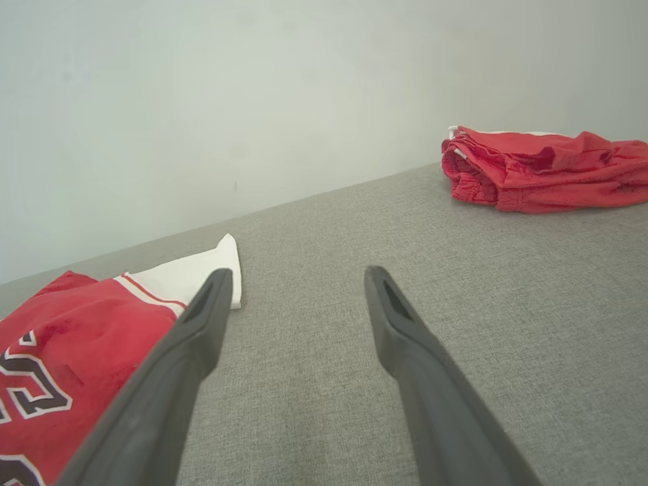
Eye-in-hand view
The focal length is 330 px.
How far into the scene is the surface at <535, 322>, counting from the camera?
7.7 inches.
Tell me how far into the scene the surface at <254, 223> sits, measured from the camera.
16.4 inches.
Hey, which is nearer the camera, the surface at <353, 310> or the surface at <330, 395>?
The surface at <330, 395>.
